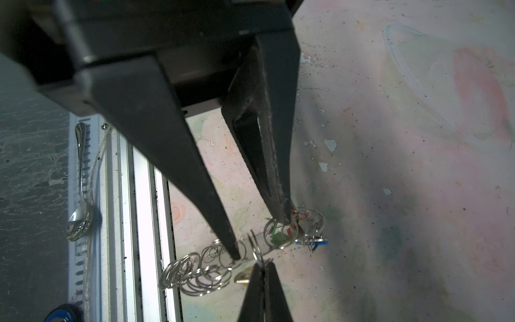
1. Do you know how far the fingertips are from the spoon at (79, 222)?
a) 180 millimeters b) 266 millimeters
b) 266 millimeters
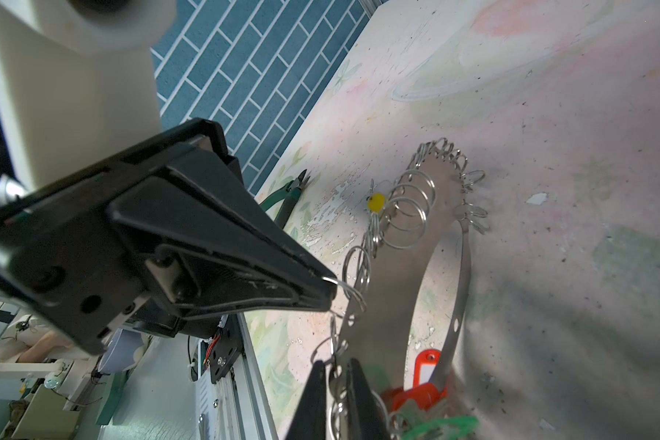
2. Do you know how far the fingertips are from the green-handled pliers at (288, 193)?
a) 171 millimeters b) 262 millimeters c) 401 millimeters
c) 401 millimeters
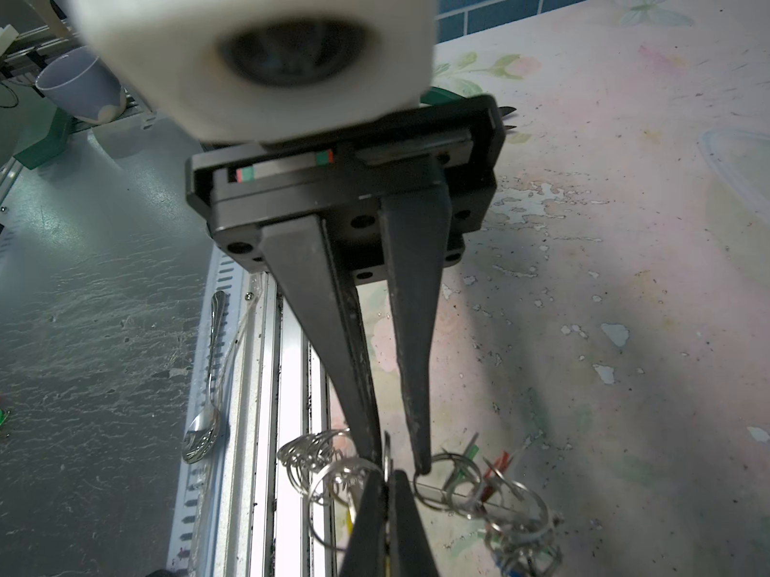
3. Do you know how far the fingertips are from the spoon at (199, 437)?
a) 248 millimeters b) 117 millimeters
a) 248 millimeters
